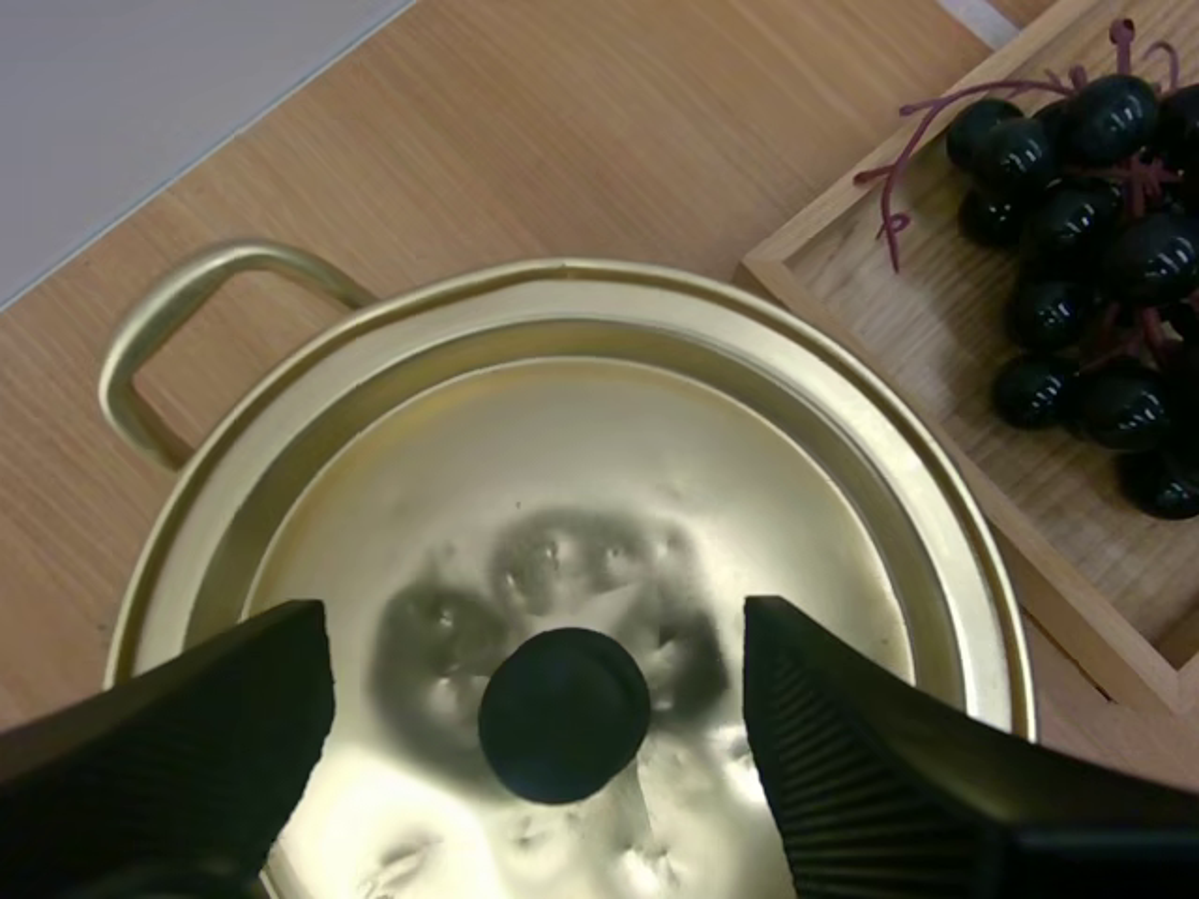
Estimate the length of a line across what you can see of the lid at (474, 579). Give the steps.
True size ≈ 16.3 cm
Edge pixels: (133, 579), (1005, 579)
Size in the image = 1005 - 133 = 872 px
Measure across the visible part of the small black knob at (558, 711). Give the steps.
True size ≈ 2.3 cm
Edge pixels: (506, 660), (618, 771)
Size in the image = sqrt((618 - 506)^2 + (771 - 660)^2) = 158 px
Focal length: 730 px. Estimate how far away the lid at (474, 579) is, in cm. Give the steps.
Distance = focal length * true size / size in the image = 730 * 16.3 / 872 = 13.6 cm
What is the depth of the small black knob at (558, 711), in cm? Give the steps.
Distance = focal length * true size / size in the image = 730 * 2.3 / 158 = 10.6 cm
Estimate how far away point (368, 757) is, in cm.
13.2
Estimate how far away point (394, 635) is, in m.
0.137
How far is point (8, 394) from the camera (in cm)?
22.1
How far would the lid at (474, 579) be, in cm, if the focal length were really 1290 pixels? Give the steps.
Distance = focal length * true size / size in the image = 1290 * 16.3 / 872 = 24.1 cm
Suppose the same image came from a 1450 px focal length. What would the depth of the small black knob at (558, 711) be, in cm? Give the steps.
Distance = focal length * true size / size in the image = 1450 * 2.3 / 158 = 21.1 cm
